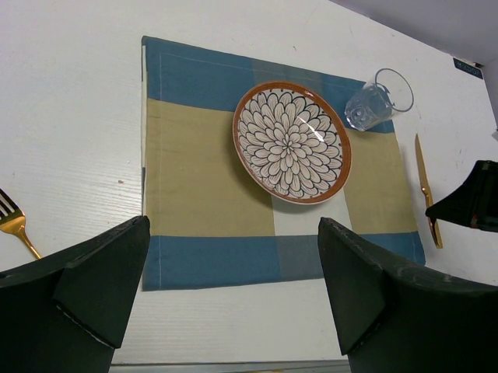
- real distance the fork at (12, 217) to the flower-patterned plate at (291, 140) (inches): 15
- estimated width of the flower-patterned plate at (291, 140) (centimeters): 20
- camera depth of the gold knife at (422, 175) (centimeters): 58
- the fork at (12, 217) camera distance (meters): 0.33
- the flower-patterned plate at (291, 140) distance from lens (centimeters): 50
